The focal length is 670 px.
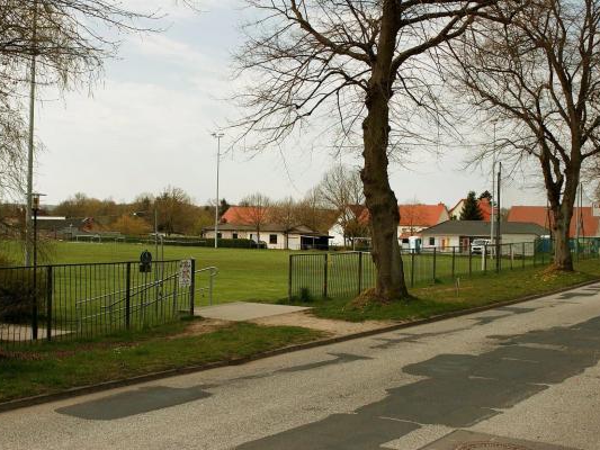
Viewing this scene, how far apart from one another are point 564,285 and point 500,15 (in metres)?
13.8

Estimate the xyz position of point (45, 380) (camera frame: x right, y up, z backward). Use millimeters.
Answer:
(-3015, -1848, -7853)

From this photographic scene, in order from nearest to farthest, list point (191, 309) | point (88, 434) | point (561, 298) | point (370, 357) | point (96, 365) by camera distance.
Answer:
point (88, 434) → point (96, 365) → point (370, 357) → point (191, 309) → point (561, 298)

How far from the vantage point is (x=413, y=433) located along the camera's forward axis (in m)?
6.21

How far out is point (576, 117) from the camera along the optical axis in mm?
30532

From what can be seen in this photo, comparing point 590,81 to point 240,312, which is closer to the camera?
point 240,312

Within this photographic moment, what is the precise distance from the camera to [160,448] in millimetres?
5720

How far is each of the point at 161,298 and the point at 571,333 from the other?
8473mm

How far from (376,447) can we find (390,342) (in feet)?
21.1

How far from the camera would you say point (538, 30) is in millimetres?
20489

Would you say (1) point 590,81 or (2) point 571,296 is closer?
(2) point 571,296

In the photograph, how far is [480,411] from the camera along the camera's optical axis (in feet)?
23.2

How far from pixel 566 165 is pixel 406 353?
23160mm

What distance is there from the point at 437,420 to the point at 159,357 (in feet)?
14.9

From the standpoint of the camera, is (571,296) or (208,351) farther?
(571,296)

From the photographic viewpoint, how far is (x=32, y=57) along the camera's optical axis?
8.45 metres

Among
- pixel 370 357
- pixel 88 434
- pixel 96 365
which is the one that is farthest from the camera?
pixel 370 357

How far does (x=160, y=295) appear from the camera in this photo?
15.9 m

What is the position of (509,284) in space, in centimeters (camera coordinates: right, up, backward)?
(777, -219, -2494)

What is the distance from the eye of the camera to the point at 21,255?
14.0 m

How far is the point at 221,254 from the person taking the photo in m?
65.9

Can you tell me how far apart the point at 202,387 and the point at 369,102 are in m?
10.1

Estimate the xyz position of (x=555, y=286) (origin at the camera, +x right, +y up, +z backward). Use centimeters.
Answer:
(948, -228, -2496)
